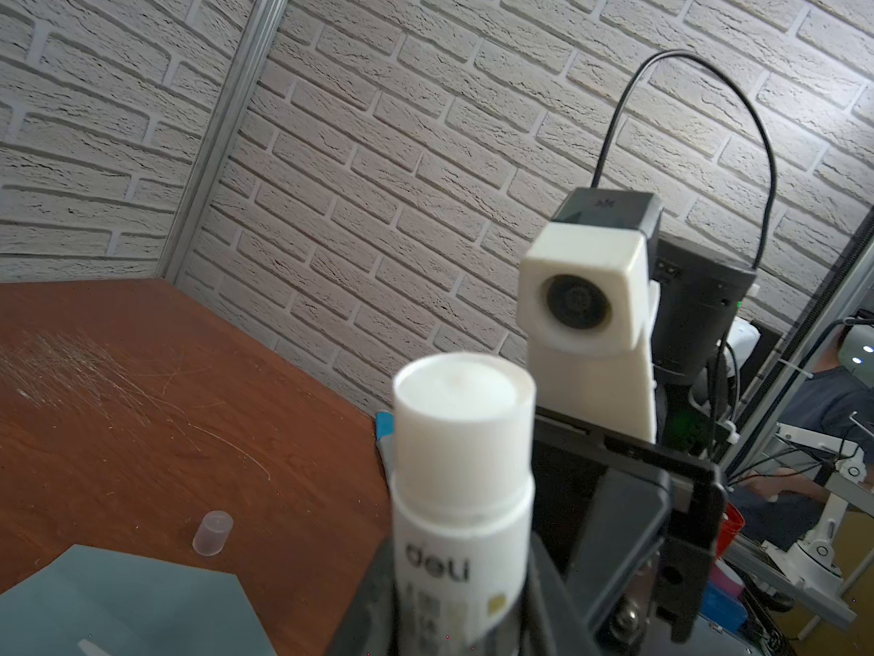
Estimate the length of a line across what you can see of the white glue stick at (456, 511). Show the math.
Actual size ~ 2.3 cm
Endpoints: (394, 511), (531, 513)
Size in the image = sqrt((531 - 394)**2 + (513 - 511)**2) = 137 px
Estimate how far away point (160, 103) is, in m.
0.658
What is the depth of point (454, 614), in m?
0.069
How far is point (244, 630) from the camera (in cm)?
33.5
